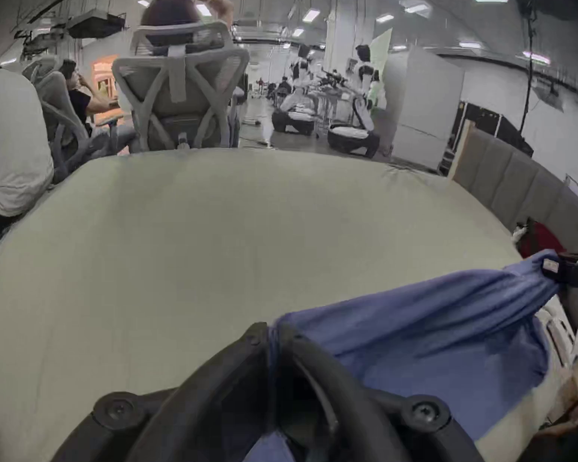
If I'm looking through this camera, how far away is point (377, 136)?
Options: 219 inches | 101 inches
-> 101 inches
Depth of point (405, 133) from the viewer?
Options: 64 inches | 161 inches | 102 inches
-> 102 inches
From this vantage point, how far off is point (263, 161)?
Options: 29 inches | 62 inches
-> 29 inches
